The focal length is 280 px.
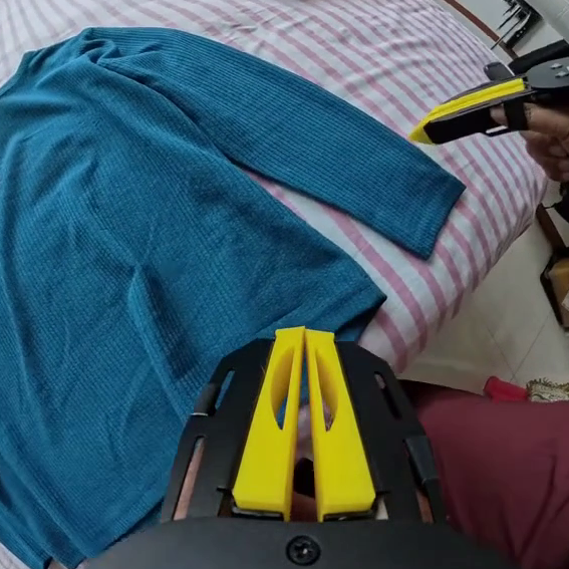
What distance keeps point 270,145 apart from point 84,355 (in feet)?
1.045

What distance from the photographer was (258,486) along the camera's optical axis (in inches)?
2.27

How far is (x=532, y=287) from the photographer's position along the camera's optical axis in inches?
40.25

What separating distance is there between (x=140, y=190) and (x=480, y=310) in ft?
3.909

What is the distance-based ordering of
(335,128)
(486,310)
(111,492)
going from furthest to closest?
(486,310), (335,128), (111,492)

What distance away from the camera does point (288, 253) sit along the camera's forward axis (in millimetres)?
286

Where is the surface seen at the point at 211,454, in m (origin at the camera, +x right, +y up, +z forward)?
(-0.020, -0.045, 0.066)

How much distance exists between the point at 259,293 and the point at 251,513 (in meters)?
0.226

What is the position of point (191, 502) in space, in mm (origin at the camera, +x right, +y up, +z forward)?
(-24, -52, 54)

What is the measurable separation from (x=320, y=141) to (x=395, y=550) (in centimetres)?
38.3

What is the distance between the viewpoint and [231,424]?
0.245ft

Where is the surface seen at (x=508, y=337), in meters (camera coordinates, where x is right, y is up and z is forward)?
(0.963, -0.191, 0.971)

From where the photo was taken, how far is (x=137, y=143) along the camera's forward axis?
1.000 ft

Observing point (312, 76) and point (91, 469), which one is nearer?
point (91, 469)

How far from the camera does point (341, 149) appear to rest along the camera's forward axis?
1.115 ft

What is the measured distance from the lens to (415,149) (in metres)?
0.345

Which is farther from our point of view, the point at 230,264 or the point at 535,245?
the point at 535,245

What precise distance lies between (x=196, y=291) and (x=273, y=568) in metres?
0.254

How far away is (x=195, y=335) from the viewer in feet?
0.843

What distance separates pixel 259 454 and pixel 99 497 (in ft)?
1.012

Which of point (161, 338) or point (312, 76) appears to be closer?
point (161, 338)

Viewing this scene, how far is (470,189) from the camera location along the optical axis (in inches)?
13.70

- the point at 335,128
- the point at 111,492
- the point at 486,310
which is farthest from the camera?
the point at 486,310
